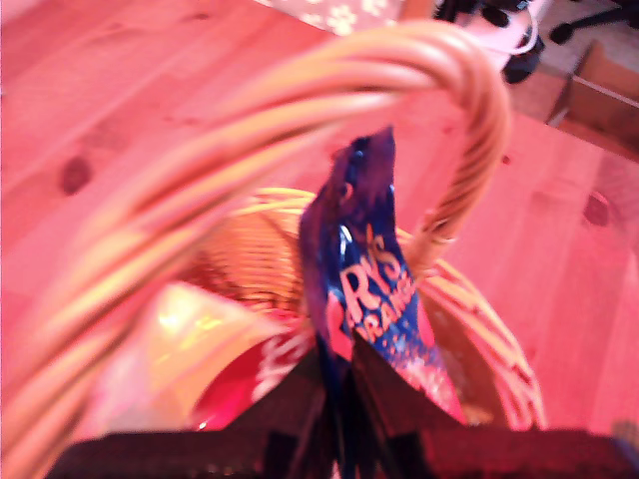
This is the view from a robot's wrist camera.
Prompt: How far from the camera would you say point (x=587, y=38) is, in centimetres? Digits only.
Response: 164.4

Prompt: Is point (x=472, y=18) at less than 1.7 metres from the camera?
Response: Yes

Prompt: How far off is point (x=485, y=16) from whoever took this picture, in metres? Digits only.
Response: 1.169

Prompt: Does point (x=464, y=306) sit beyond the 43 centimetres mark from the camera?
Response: No

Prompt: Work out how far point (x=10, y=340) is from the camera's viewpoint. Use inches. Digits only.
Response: 11.9

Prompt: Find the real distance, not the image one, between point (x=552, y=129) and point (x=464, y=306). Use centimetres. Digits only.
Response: 33.4

